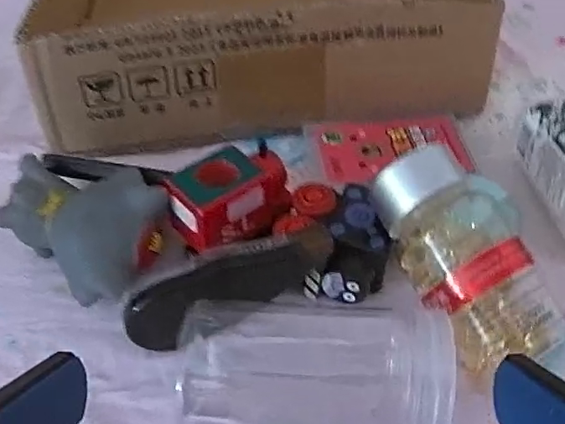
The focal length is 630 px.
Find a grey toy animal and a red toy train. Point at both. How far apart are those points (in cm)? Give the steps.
Grey toy animal: at (81, 227), depth ≈ 24.3 cm
Red toy train: at (228, 201), depth ≈ 24.3 cm
Gap across the image ≈ 6.1 cm
Depth gap = 24.3 - 24.3 = 0.0 cm
Total distance = √(gap across the image² + depth gap²) = √(6.1² + 0.0²) = 6.1 cm
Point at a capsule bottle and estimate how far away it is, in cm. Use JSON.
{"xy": [467, 264], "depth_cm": 21.6}
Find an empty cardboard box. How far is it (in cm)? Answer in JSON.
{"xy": [266, 42], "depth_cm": 29.6}
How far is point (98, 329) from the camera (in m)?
0.252
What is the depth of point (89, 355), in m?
0.243
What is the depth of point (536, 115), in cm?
29.9
